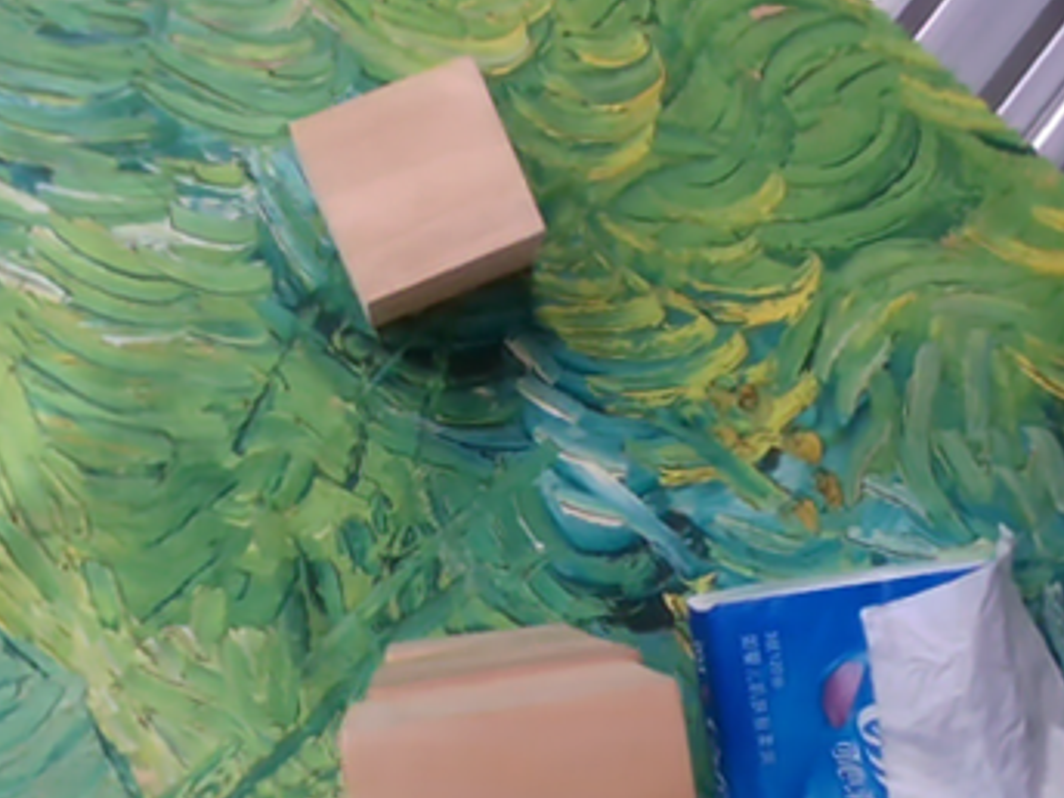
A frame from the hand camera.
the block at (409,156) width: 61 mm.
